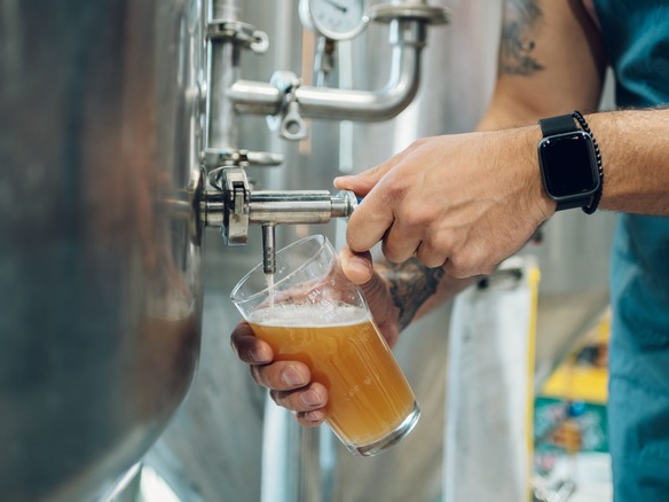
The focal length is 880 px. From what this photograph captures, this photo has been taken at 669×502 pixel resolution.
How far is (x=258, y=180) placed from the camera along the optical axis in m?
1.11

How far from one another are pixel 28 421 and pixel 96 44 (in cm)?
19

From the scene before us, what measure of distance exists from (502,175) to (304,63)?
56 cm

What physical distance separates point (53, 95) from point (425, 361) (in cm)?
92

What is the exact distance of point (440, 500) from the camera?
1.61 meters

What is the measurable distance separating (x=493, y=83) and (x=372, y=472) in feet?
1.89

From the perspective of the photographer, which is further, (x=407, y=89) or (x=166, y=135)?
(x=407, y=89)

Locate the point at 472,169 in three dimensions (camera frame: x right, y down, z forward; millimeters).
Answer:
(99, -59, 629)

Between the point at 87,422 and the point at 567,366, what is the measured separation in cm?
235

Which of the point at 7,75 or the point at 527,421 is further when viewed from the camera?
the point at 527,421

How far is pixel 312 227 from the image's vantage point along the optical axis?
3.68 ft

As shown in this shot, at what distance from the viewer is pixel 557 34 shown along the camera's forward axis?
38.3 inches

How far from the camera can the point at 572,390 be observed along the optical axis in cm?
267

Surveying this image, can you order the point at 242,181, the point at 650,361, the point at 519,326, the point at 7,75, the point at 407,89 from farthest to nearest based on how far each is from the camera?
the point at 519,326, the point at 407,89, the point at 650,361, the point at 242,181, the point at 7,75

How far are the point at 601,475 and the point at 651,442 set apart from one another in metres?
1.73

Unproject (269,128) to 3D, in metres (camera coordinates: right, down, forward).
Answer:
(-0.08, -0.15, 1.11)

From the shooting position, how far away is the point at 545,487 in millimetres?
1575

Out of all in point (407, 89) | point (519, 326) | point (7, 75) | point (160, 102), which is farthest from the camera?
point (519, 326)

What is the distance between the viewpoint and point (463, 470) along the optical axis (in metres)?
1.25

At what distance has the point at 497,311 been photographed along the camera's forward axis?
4.12 feet

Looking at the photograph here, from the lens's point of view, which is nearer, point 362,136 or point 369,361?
point 369,361

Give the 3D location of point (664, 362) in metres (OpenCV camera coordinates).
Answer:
(0.32, 0.11, 0.84)

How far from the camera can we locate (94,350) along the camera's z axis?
46 cm
